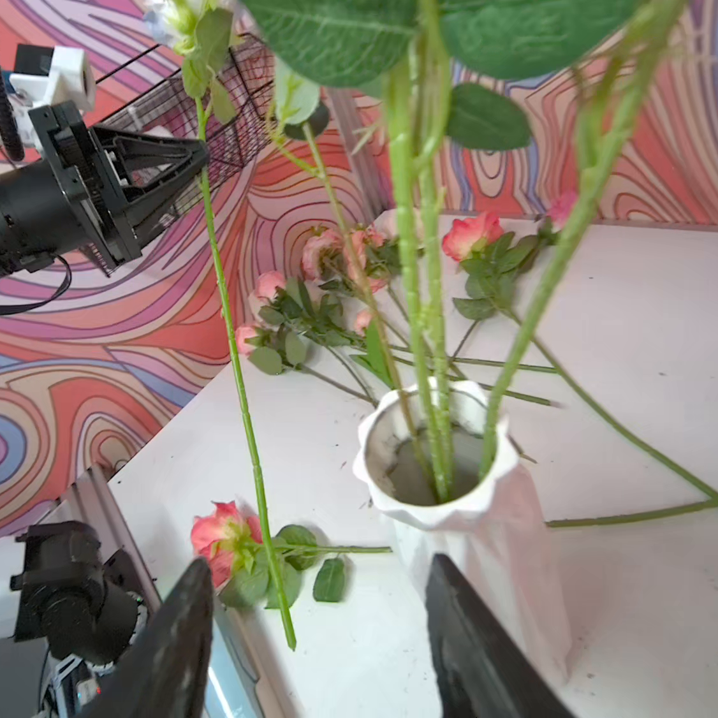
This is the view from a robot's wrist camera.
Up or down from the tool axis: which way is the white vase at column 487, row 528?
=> Down
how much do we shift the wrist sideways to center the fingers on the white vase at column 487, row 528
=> Right by 73 mm
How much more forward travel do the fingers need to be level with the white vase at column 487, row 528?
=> About 60 mm
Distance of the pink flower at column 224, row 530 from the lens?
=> About 454 mm
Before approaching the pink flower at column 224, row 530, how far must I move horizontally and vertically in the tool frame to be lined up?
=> Left by 88 mm, down by 290 mm
